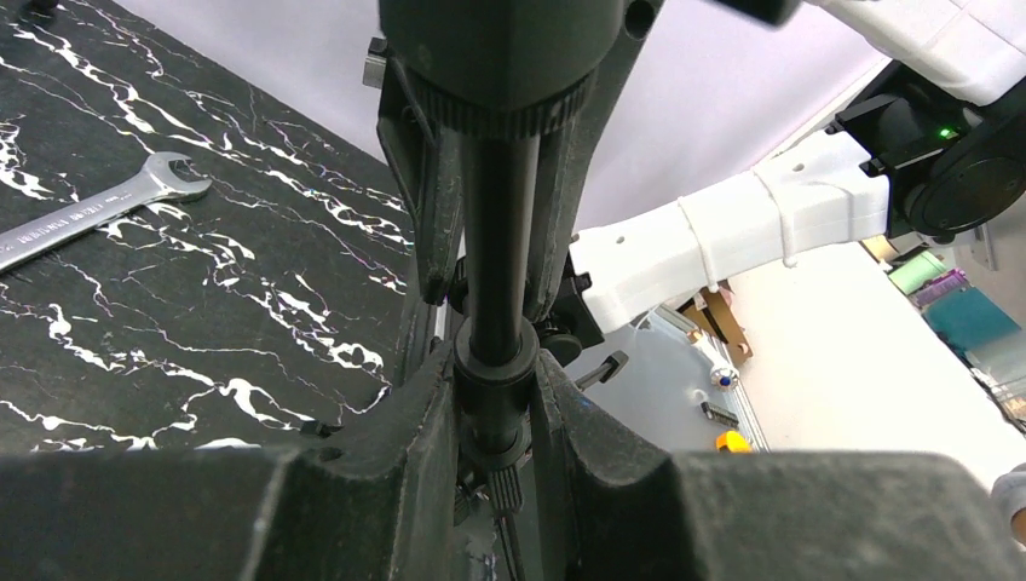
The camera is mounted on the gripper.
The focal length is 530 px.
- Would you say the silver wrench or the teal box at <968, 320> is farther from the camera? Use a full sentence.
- Given the silver wrench and the teal box at <968, 320>, the farther one from the lens is the teal box.
